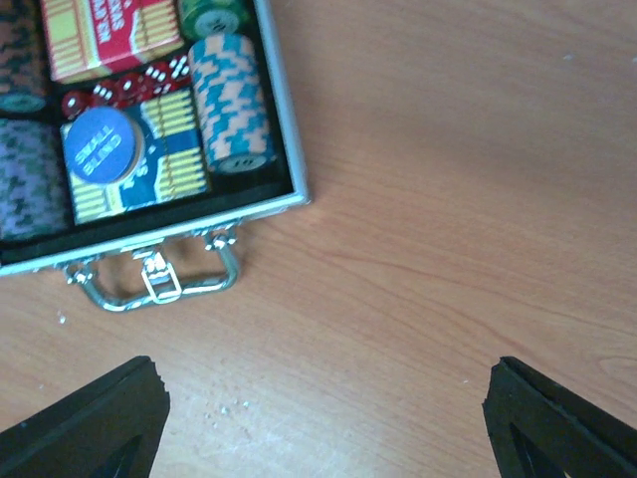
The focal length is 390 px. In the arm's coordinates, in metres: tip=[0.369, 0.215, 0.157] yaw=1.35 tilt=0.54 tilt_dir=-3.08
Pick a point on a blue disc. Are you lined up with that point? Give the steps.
Blue disc: pixel (101, 139)
Where the gripper would land: (363, 309)
Gap right in the image ≈ -0.153 m
Gap up in the image ≈ 0.100 m
Image right, in the arm's axes = (cos(yaw), sin(yaw)) = (cos(1.35), sin(1.35)) = (0.219, 0.976)
Image up, in the arm's axes = (-sin(yaw), cos(yaw)) = (-0.976, 0.219)
Move = gap right · image right + gap up · image up = -0.153 · (0.219, 0.976) + 0.100 · (-0.976, 0.219) = (-0.131, -0.127) m
Target = tip + move = (0.369, 0.215) + (-0.131, -0.127) = (0.238, 0.088) m
Distance to move = √((-0.131)² + (-0.127)²) = 0.182 m
Lined up (within 0.02 m)? 0.182 ≥ 0.02, so no
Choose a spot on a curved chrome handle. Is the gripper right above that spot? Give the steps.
Curved chrome handle: pixel (164, 288)
Where the gripper would land: (363, 309)
Gap right in the image ≈ -0.123 m
Gap up in the image ≈ 0.011 m
Image right, in the arm's axes = (cos(yaw), sin(yaw)) = (cos(1.35), sin(1.35)) = (0.219, 0.976)
Image up, in the arm's axes = (-sin(yaw), cos(yaw)) = (-0.976, 0.219)
Move = gap right · image right + gap up · image up = -0.123 · (0.219, 0.976) + 0.011 · (-0.976, 0.219) = (-0.038, -0.118) m
Target = tip + move = (0.369, 0.215) + (-0.038, -0.118) = (0.331, 0.097) m
Distance to move = √((-0.038)² + (-0.118)²) = 0.124 m
Lined up (within 0.02 m)? 0.124 ≥ 0.02, so no
